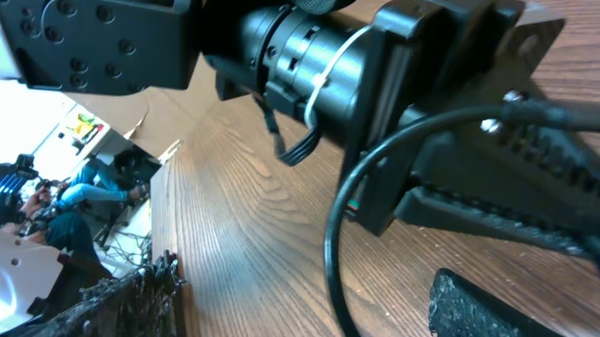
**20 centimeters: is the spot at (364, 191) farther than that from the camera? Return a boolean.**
False

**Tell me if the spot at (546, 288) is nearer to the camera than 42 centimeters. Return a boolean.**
True

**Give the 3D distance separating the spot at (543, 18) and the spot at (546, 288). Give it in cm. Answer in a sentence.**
A string stretched from the spot at (543, 18) to the spot at (546, 288) would measure 15.2 centimeters.

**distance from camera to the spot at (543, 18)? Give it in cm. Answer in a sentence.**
The z-distance from the camera to the spot at (543, 18) is 14.7 centimeters.

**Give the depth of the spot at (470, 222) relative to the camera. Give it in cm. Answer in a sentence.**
The spot at (470, 222) lies at roughly 11.3 centimeters from the camera.

